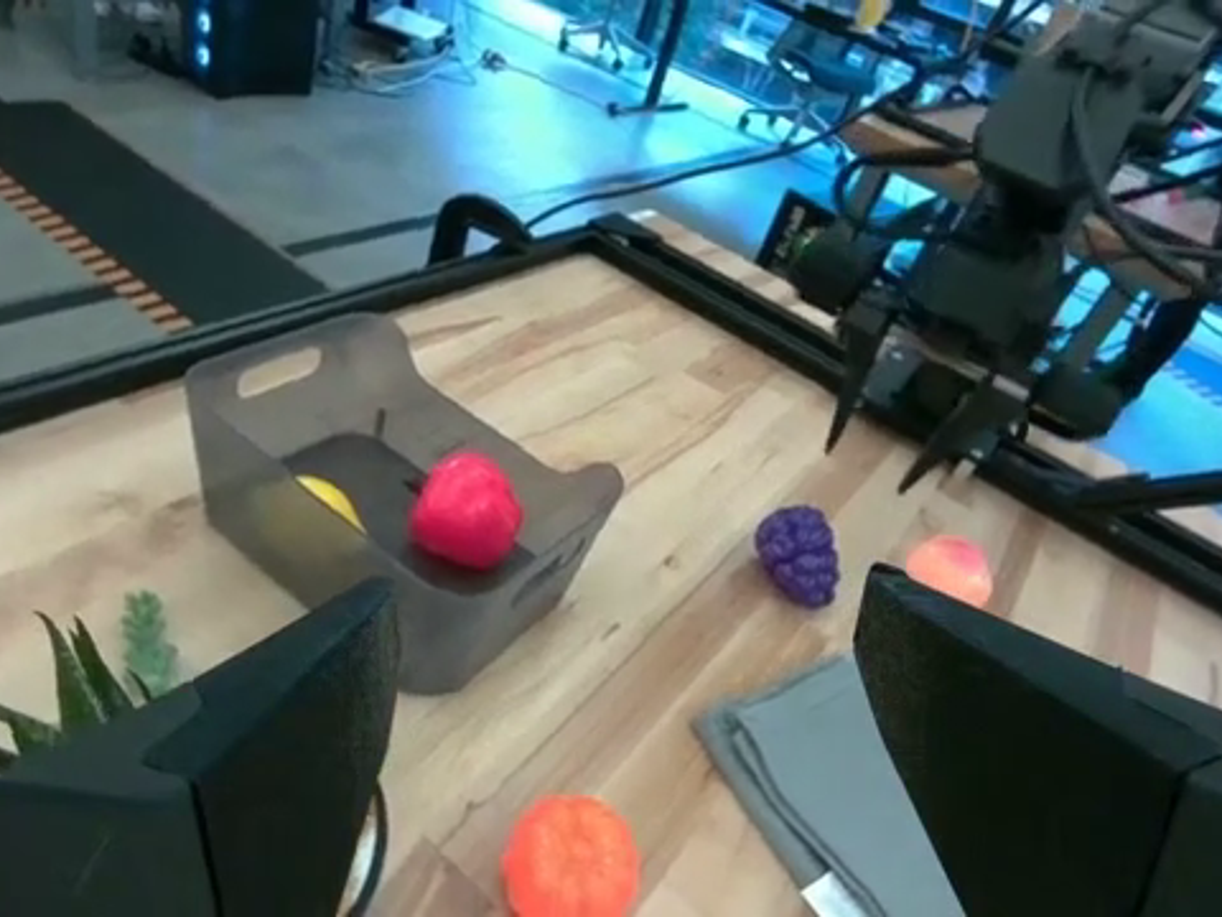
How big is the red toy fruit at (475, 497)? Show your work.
Actual span ≈ 5.7 cm
Opposite edges: (451, 559), (490, 459)
Span in the image = √((490 − 451)² + (559 − 459)²) = 107 px
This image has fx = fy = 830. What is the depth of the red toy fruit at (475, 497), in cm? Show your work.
Depth = focal length × actual span ÷ span in the image = 830 × 5.7 ÷ 107 = 44.2 cm
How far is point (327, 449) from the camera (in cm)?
50.4
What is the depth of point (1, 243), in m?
2.254
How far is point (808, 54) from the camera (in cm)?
444.1
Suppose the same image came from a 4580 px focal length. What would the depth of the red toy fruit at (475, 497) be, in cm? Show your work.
Depth = focal length × actual span ÷ span in the image = 4580 × 5.7 ÷ 107 = 244.0 cm
